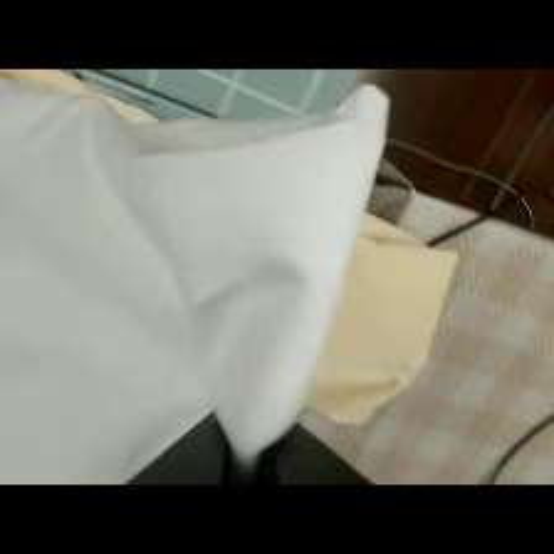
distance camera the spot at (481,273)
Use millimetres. 514 millimeters
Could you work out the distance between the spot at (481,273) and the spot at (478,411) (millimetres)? 151 millimeters
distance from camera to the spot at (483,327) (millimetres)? 536 millimeters
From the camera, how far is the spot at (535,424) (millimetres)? 598 millimeters
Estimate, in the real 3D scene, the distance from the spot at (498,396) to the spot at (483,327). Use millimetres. 85 millimeters
